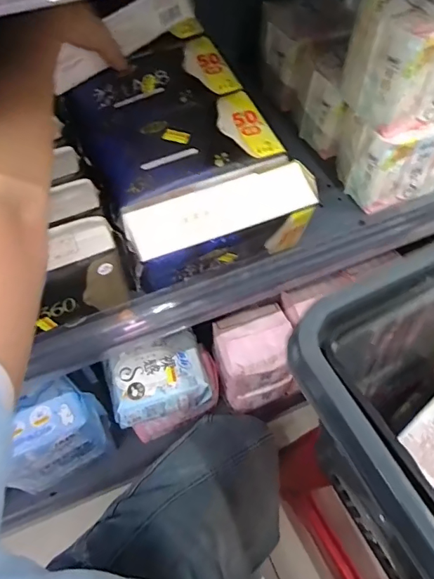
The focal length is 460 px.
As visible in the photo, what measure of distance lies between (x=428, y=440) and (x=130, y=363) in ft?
1.241

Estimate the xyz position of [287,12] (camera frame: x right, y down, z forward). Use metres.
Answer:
(0.088, -0.346, 0.577)

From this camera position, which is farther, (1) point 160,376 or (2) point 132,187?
(1) point 160,376

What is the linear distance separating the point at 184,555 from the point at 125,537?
71 millimetres

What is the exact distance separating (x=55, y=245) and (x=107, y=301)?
74 mm

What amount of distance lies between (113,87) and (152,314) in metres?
0.241

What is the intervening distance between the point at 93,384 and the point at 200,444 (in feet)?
0.755

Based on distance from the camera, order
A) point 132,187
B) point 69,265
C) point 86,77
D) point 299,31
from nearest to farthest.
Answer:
1. point 69,265
2. point 132,187
3. point 86,77
4. point 299,31

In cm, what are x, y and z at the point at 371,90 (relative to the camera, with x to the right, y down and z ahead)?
(14.9, -19.1, 44.2)

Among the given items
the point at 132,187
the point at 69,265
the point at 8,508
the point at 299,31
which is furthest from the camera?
the point at 8,508

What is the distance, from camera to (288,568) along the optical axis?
77.5cm

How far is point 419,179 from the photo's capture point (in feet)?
1.659

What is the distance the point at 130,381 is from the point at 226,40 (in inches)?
18.52

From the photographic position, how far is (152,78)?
0.487 m

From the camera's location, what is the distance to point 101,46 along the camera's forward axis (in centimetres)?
43.6

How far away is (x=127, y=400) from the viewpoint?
1.922 feet

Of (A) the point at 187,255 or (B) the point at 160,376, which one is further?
(B) the point at 160,376

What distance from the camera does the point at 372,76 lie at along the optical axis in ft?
1.425

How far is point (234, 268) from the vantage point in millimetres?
472

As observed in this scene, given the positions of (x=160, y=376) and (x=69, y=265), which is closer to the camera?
(x=69, y=265)

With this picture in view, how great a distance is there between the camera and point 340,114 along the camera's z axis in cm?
52.8

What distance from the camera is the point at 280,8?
58.1 cm

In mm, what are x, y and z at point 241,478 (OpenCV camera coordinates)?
(33, 260, 626)
